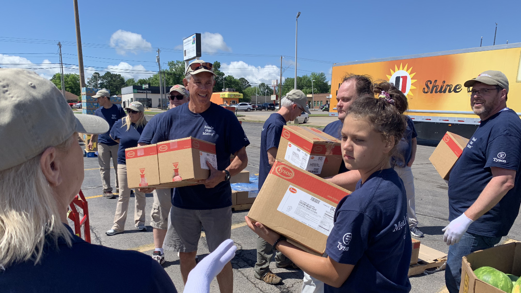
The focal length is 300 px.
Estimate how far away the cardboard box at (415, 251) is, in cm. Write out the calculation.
Edges: (416, 239), (414, 264)
Actual span ~ 28.1 cm
Span in pixels = sqrt((416 - 414)**2 + (264 - 239)**2) = 25 px
Distance = focal length * actual span / span in pixels = 300 * 28.1 / 25 = 337.2 cm
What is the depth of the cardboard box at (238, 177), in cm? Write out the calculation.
Edges: (230, 176), (249, 176)
Actual span ~ 36.4 cm
Span in pixels = 249 - 230 = 19 px
Distance = focal length * actual span / span in pixels = 300 * 36.4 / 19 = 574.7 cm
